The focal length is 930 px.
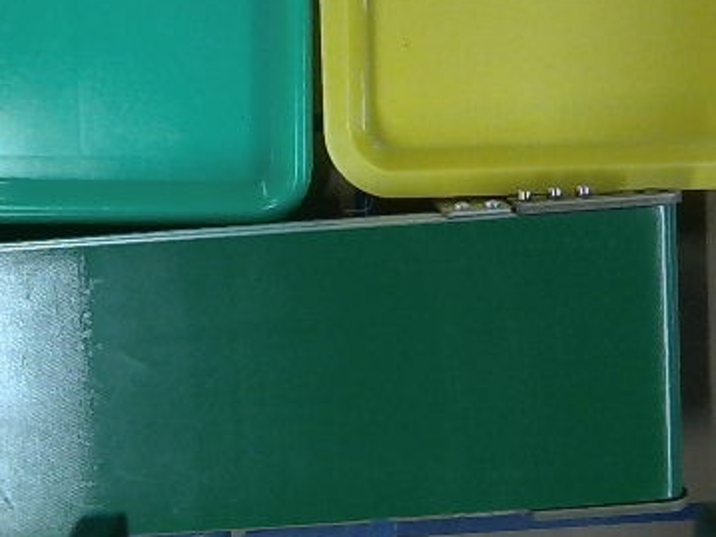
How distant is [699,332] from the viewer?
0.54 m

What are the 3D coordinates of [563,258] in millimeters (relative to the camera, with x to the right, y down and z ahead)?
(99, -5, 452)

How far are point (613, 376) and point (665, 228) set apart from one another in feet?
0.25

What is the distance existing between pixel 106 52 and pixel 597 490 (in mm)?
342

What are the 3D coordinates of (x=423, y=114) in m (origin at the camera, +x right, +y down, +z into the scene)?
(0.036, -0.084, 0.504)

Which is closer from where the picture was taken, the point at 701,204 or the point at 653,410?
the point at 653,410

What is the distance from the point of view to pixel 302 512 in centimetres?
47.6

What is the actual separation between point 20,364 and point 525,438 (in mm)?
252

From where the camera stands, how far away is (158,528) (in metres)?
0.48

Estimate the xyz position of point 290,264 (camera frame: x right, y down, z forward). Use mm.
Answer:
(-33, -2, 449)

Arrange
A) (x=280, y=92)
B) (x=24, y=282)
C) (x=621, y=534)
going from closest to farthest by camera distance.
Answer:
(x=24, y=282) < (x=280, y=92) < (x=621, y=534)

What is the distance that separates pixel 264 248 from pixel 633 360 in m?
0.19

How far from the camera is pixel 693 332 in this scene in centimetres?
53.5

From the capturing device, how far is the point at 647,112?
1.662ft

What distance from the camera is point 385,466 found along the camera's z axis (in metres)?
0.47

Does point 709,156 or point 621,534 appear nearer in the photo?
point 709,156

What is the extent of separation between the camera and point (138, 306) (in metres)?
0.45

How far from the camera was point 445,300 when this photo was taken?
1.492ft

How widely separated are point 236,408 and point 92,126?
17.3 centimetres

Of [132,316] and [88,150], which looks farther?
[88,150]

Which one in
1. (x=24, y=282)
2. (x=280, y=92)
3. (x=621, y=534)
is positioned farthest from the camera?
(x=621, y=534)

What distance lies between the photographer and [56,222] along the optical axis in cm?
49.1

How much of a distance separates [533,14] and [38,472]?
0.35m
